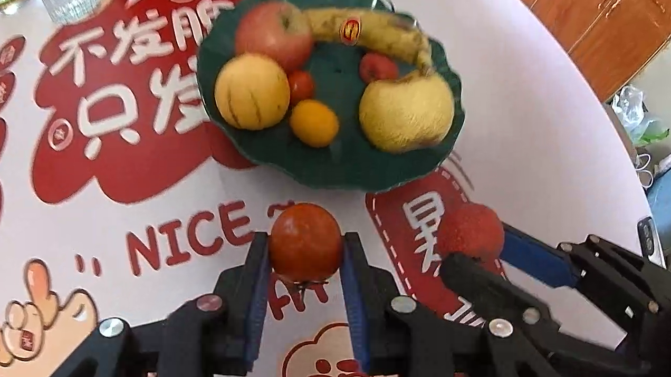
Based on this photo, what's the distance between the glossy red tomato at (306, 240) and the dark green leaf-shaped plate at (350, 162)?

About 13.7 centimeters.

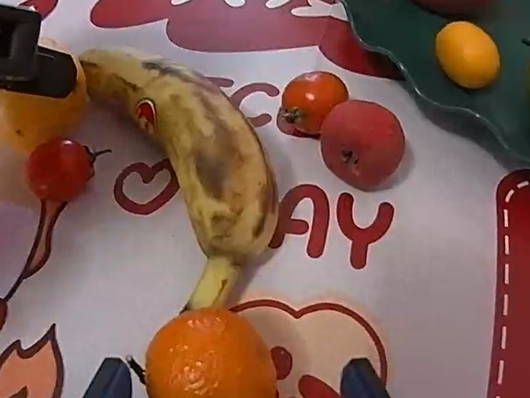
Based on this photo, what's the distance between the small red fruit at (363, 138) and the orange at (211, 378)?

About 9.9 centimeters.

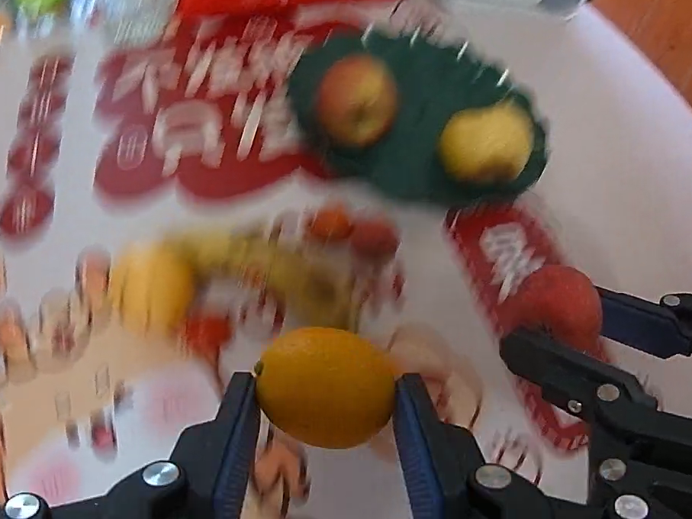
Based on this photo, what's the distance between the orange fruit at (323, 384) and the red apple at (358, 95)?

About 27.5 centimeters.

